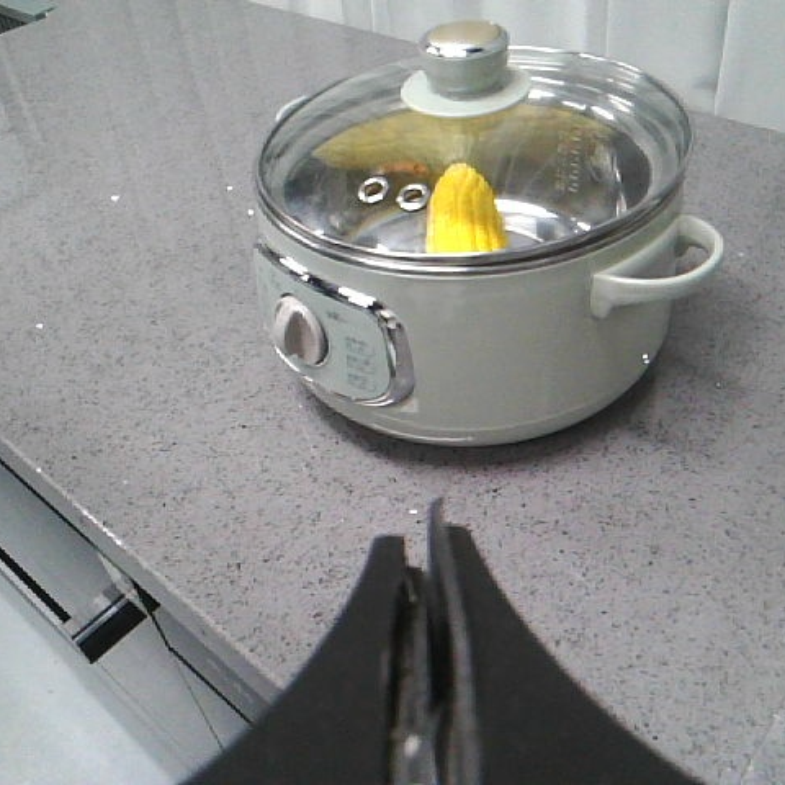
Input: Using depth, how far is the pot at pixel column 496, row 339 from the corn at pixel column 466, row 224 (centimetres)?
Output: 11.5 centimeters
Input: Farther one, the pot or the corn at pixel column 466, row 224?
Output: the corn
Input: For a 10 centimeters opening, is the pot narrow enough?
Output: no
